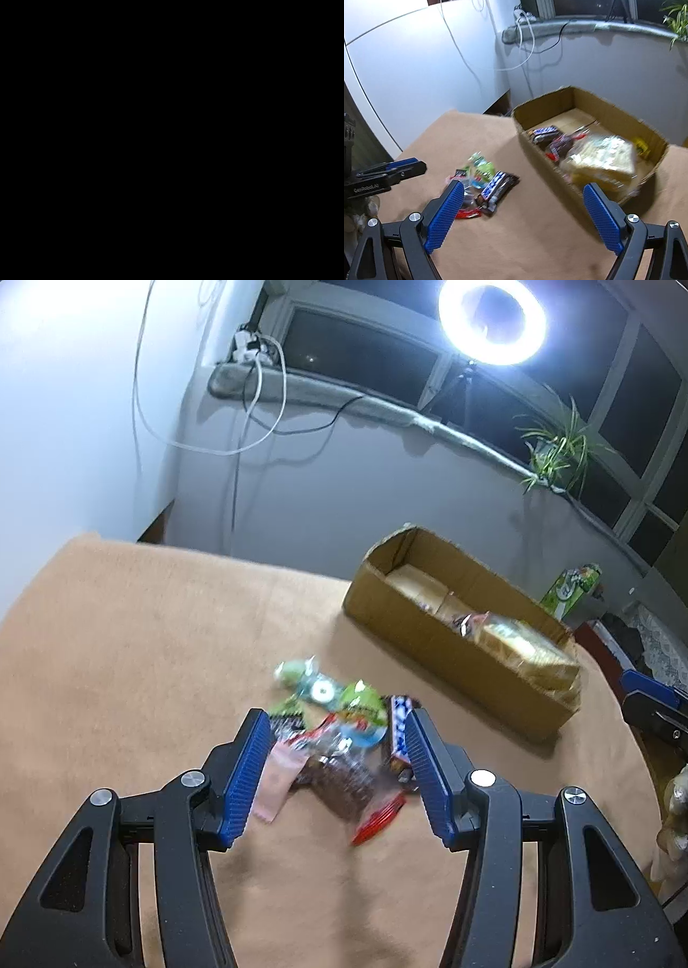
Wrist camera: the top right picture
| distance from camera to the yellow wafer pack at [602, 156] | 18.2 centimetres. |
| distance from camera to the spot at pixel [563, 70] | 65.1 centimetres. |
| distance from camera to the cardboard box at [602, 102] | 29.3 centimetres. |
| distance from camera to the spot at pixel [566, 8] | 100.3 centimetres. |
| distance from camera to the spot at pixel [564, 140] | 25.9 centimetres. |
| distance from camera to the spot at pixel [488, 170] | 28.4 centimetres. |
